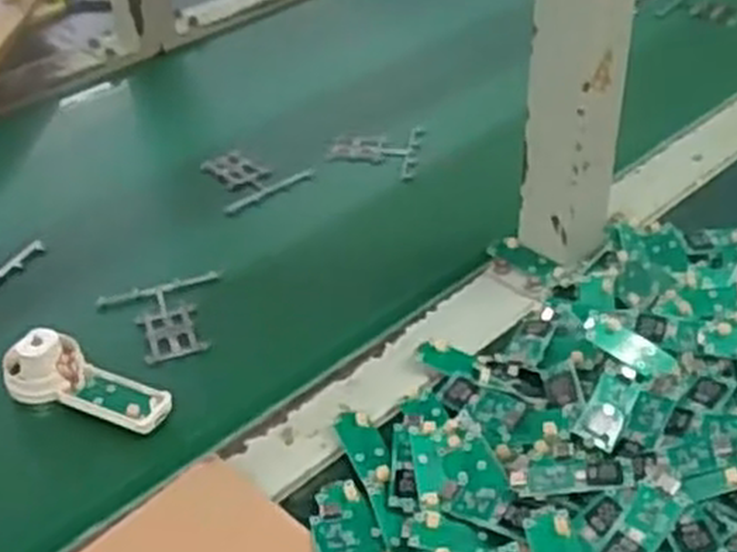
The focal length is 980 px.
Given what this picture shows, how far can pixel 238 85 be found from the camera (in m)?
0.85

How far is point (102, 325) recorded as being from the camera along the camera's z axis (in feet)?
1.86

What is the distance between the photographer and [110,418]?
505 millimetres

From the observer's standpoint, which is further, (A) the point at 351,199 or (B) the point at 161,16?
(B) the point at 161,16

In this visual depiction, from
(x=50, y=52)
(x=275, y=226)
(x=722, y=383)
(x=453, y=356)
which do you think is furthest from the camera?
(x=50, y=52)

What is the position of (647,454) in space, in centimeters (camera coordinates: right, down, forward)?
(12.4, 7.9, 43.5)

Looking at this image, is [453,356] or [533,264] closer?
[453,356]

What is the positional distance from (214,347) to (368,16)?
0.47 metres

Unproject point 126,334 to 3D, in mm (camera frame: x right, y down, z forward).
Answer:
(-137, 33, 562)

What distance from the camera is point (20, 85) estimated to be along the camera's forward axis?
778 mm

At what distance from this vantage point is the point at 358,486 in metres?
0.45

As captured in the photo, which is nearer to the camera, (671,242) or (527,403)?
(527,403)

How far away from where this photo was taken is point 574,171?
54.1 cm

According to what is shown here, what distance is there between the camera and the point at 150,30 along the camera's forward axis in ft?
2.69

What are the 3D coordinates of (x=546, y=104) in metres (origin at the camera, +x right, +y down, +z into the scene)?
(0.096, -0.093, 0.527)

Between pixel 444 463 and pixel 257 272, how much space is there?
20.3cm

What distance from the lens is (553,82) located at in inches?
20.26

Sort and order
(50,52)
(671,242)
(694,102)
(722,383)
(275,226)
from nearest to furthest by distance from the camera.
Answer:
1. (722,383)
2. (671,242)
3. (275,226)
4. (694,102)
5. (50,52)

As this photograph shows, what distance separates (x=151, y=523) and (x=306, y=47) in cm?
54.1

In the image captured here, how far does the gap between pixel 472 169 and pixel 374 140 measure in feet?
0.27

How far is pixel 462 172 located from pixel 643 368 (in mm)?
239

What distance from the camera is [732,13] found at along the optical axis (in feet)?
2.84

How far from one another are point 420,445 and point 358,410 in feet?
0.15
